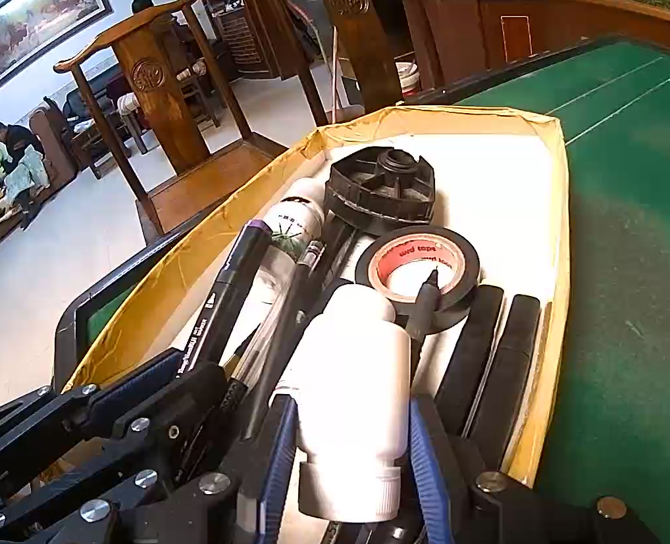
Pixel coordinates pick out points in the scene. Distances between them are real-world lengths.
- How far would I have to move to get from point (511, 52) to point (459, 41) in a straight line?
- 0.21 m.
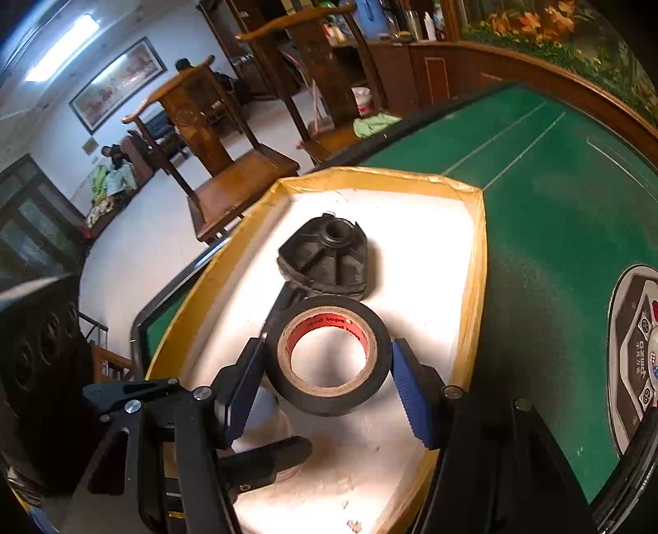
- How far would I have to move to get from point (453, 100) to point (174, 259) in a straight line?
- 1.96 m.
